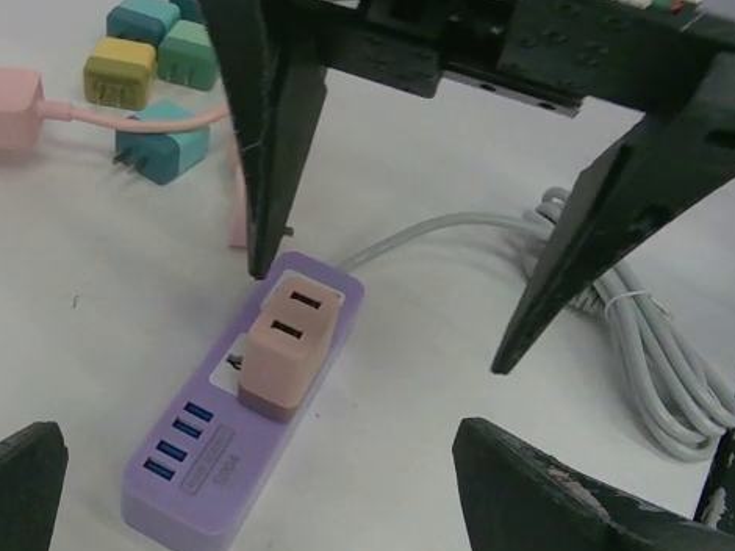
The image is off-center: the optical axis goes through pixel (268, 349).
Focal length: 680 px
> Write the position of the teal plug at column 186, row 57 relative to the camera as x, y, z, in inches, using the axes x right, y down, z forward.
(-2.2, -8.0, 18.3)
> Work out the vector from the gripper's fingertips to the long purple socket, giving x, y, z in inches along the camera axes x right, y down, z forward.
(-1.0, 1.1, 4.7)
